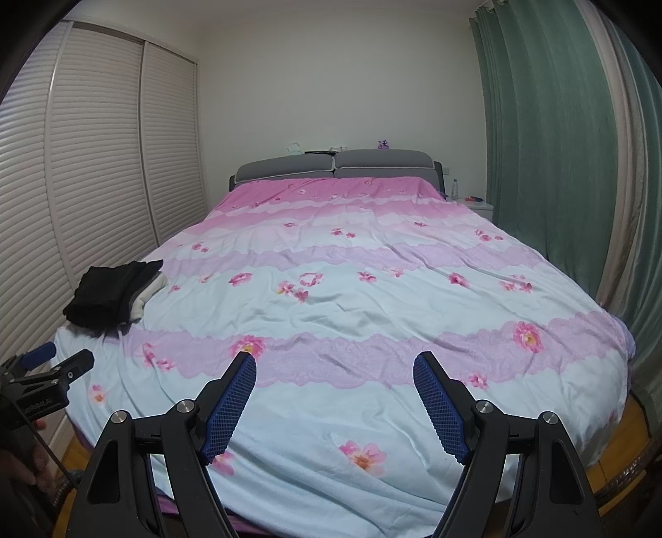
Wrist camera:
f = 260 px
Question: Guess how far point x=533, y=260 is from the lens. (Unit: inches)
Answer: 24.9 inches

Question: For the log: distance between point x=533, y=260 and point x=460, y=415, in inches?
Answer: 32.7 inches

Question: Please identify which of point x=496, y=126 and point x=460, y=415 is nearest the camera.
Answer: point x=460, y=415

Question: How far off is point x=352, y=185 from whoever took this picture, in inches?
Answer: 64.8 inches

